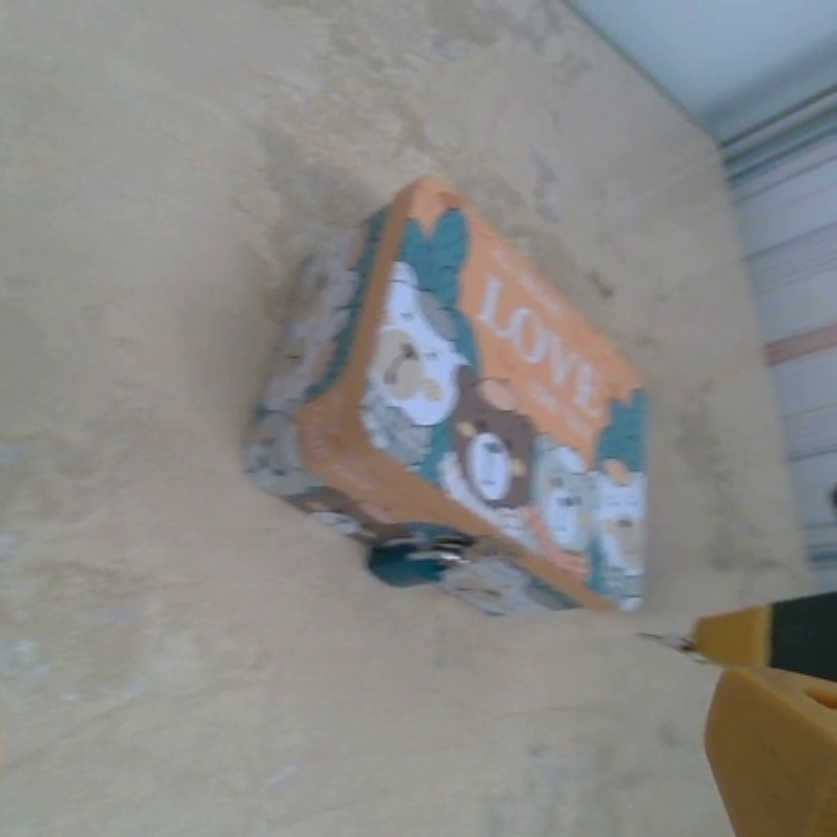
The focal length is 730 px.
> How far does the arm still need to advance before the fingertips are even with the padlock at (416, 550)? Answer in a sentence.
Depth-wise, along the approach, the padlock at (416, 550) lies in front of the fingers by 18.3 centimetres.
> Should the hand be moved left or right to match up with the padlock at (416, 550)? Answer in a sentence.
To center on the padlock at (416, 550), the arm must translate right.
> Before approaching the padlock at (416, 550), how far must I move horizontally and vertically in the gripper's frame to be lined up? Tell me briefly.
The gripper should go 2.8 centimetres right and 10.0 centimetres down.
